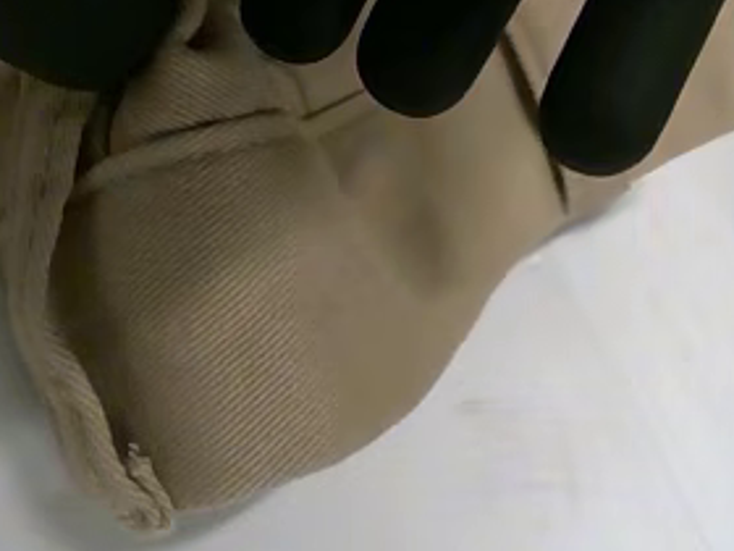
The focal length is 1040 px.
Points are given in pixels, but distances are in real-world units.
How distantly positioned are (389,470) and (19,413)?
0.204ft

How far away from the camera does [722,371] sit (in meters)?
0.255

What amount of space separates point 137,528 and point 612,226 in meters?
0.148

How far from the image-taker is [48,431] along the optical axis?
13.2 centimetres

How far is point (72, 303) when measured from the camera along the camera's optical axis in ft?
0.423

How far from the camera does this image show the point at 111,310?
12.8 cm

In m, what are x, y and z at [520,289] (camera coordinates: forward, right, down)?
(0.212, 0.030, 0.002)

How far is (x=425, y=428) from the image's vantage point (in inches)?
7.01

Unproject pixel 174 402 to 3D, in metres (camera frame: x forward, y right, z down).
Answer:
(0.130, -0.024, 0.016)

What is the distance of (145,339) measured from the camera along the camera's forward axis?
12.8 cm

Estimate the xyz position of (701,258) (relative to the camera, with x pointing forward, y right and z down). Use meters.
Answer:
(0.270, 0.084, -0.005)

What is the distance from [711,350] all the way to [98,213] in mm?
175

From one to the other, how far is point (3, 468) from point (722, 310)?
0.635 ft

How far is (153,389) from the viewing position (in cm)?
12.9

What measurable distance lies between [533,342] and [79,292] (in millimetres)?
105

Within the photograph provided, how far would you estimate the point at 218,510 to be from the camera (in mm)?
145

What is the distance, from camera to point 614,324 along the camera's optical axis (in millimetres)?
231

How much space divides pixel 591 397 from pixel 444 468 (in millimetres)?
49
